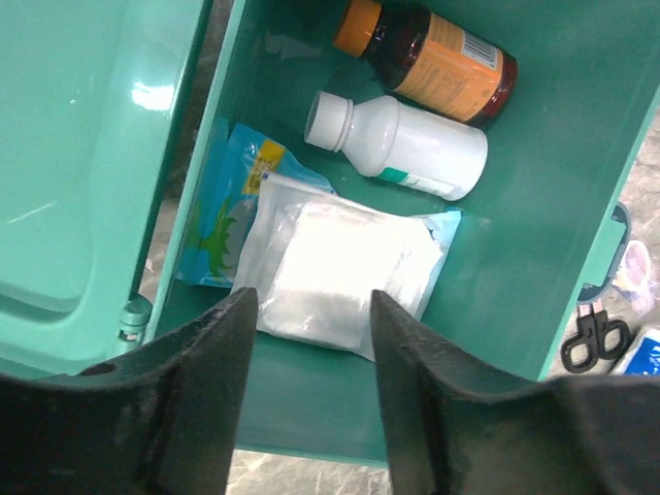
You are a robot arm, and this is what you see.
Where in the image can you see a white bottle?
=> <401, 144>
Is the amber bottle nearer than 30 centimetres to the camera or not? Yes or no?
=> Yes
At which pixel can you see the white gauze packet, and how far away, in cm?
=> <340, 269>, 22.5 centimetres
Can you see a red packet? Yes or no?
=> No
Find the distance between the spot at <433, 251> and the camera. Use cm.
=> 23.6 centimetres
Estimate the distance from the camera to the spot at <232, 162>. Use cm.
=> 22.0 centimetres
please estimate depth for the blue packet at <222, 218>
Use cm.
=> 22.7 centimetres
